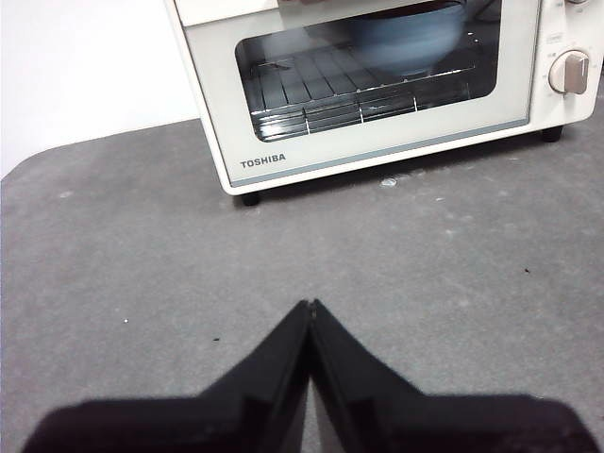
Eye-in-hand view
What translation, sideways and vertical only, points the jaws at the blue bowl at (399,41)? 7.6 cm right; 9.1 cm up
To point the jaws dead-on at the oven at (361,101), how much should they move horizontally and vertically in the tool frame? 4.7 cm right; 4.3 cm up
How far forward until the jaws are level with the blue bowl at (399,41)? about 27.8 cm
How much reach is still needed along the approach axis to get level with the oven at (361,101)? about 28.2 cm
